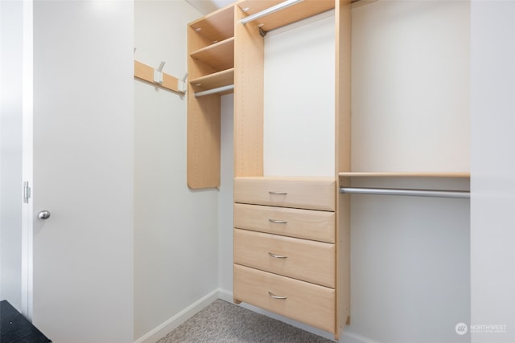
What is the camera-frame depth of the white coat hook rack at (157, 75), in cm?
160.2
